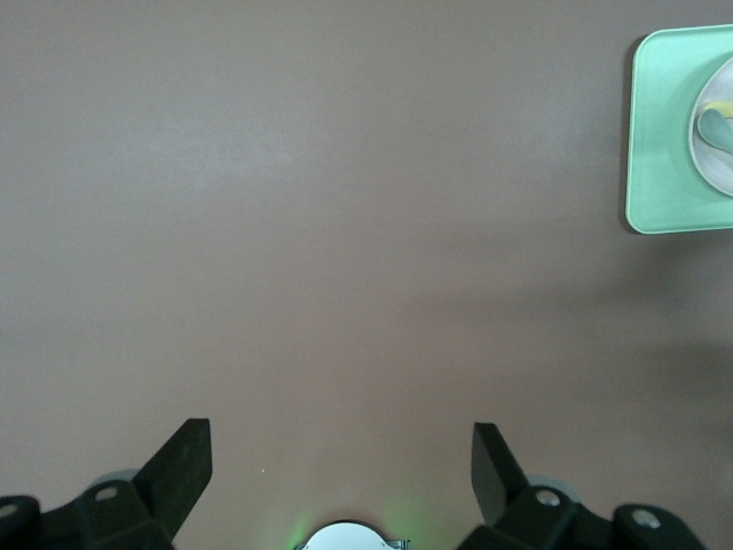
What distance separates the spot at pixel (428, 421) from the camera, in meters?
About 0.693 m.

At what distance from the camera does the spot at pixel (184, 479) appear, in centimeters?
The camera is 13.1 cm from the spot at pixel (184, 479).

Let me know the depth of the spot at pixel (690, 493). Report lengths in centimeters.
Somewhere near 72.3 cm.

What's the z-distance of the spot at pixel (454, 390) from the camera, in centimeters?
Estimated at 68.3 cm.

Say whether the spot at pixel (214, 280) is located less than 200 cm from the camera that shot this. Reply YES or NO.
YES.

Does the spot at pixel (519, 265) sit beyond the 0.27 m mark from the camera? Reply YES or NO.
YES.

